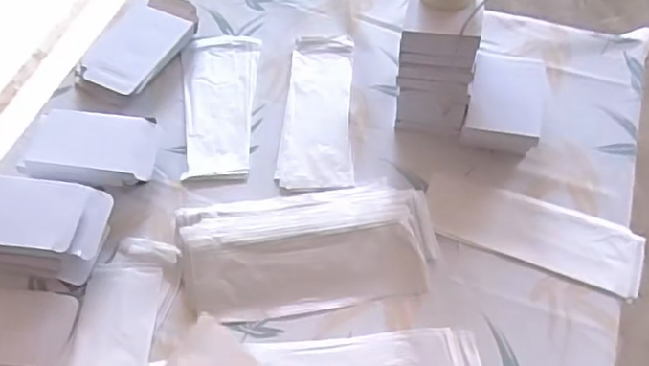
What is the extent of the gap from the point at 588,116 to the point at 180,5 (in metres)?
0.607

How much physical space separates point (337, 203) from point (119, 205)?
11.27 inches

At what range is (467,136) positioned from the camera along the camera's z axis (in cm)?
79.1

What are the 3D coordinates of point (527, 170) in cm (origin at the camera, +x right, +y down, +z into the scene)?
(25.7, -1.6, 78.4)

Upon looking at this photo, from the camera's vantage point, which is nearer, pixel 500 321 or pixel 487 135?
pixel 500 321

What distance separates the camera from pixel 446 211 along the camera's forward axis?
0.758 metres

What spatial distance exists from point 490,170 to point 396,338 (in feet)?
0.809

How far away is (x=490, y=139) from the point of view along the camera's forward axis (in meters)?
0.774

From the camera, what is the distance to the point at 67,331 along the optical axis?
69.0 cm

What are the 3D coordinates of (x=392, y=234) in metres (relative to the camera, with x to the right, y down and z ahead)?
(0.078, 0.059, 0.710)

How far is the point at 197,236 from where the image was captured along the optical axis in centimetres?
70.3

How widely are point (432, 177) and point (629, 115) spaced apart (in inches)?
11.40

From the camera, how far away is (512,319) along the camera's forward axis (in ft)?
2.237

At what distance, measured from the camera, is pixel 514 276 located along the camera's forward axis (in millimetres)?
706

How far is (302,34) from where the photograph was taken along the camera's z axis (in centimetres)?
94.3

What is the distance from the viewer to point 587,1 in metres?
1.740

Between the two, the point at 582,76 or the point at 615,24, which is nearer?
the point at 582,76

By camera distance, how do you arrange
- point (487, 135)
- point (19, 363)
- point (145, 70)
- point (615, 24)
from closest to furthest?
1. point (19, 363)
2. point (487, 135)
3. point (145, 70)
4. point (615, 24)

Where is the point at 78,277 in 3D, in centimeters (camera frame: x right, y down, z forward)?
(-28.0, 10.8, 70.9)

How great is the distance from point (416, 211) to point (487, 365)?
0.186 metres

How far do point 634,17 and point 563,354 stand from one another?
1.331 metres

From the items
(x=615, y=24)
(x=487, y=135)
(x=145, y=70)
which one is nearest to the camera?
(x=487, y=135)

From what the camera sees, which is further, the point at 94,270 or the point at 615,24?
the point at 615,24
